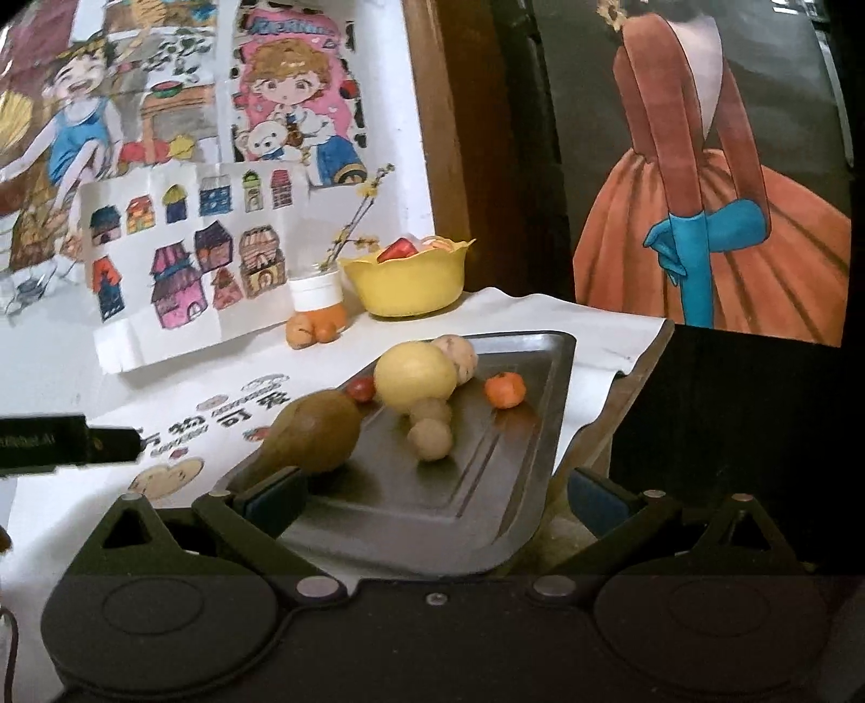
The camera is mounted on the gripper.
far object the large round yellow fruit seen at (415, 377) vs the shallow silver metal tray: the large round yellow fruit
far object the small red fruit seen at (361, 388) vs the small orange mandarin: the small red fruit
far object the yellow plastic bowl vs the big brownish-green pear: the yellow plastic bowl
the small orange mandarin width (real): 0.03 m
